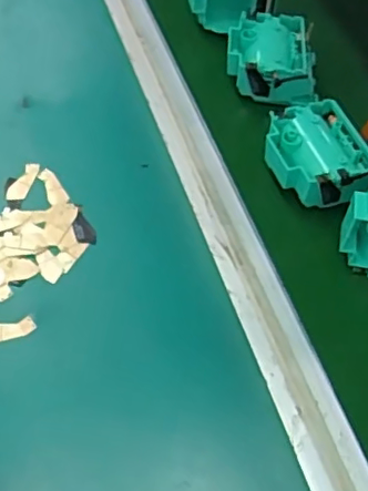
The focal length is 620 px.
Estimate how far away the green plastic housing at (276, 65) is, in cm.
52.7
